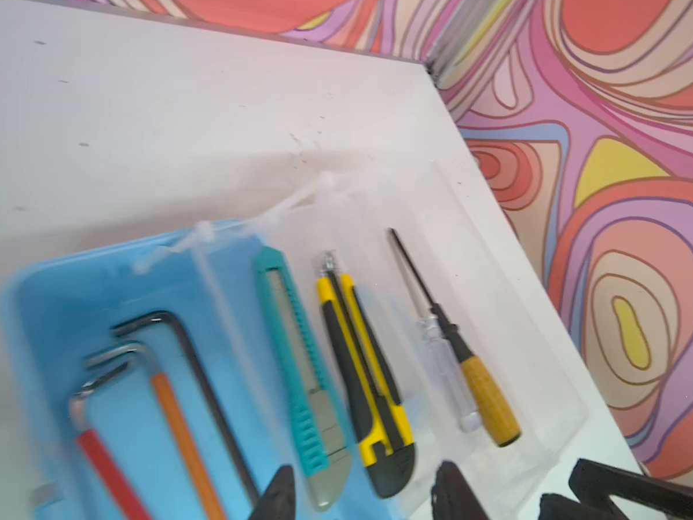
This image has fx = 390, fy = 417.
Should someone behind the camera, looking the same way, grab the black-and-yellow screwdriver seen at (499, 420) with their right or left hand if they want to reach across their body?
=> left
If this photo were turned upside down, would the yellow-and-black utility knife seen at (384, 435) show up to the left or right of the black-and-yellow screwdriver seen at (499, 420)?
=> right
